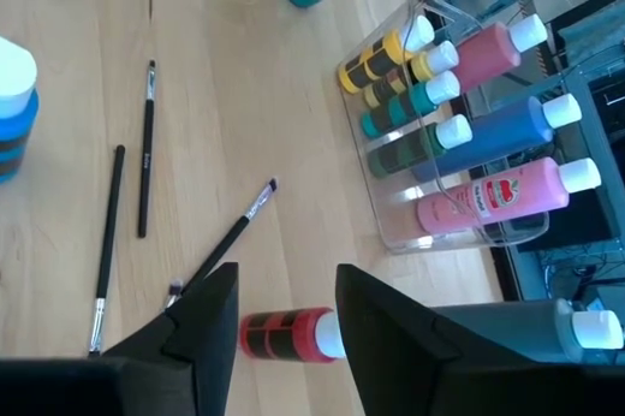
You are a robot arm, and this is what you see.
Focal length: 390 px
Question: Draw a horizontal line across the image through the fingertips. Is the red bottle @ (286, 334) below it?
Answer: yes

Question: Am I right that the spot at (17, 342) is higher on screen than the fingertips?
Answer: no

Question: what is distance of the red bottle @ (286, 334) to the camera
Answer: about 247 mm

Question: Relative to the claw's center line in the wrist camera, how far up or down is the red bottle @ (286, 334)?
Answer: down by 102 mm

